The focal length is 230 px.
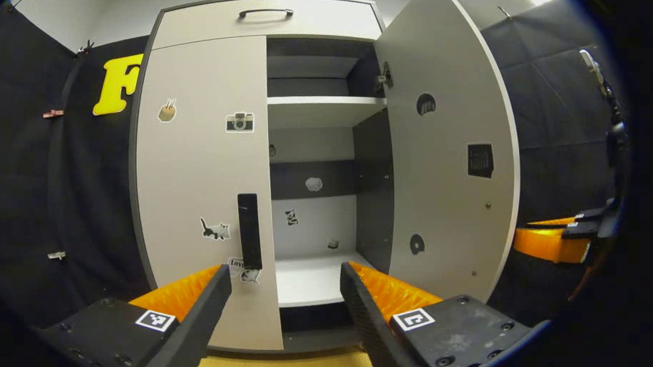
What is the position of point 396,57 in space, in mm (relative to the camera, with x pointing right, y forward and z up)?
(140, 342, 250)

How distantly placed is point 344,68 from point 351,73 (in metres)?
0.035

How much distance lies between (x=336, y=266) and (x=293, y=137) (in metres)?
0.448

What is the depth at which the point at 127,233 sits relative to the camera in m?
0.601

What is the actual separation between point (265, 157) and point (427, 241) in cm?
30.7

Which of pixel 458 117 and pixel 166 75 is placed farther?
pixel 166 75

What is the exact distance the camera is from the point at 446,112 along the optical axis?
0.261m

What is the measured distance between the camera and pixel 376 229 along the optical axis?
579mm

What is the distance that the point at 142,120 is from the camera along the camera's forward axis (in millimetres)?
307

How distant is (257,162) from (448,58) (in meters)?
0.346

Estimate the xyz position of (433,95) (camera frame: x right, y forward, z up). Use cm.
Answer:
(15.9, 28.0, 13.5)

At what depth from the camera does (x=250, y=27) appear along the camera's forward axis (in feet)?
1.146

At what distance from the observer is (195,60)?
32.7 centimetres

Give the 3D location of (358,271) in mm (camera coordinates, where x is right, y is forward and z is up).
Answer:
(23, 137, -64)

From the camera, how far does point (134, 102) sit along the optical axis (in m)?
0.297

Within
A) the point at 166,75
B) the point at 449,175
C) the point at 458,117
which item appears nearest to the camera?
the point at 458,117

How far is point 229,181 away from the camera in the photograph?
359mm

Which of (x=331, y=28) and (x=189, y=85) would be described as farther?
(x=331, y=28)

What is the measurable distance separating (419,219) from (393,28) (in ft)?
1.251

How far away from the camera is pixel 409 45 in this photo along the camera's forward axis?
29.2cm

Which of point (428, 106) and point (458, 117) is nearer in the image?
point (458, 117)

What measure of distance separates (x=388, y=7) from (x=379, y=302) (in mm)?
1655

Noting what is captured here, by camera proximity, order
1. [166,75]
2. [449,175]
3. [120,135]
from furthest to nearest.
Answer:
[120,135] → [166,75] → [449,175]
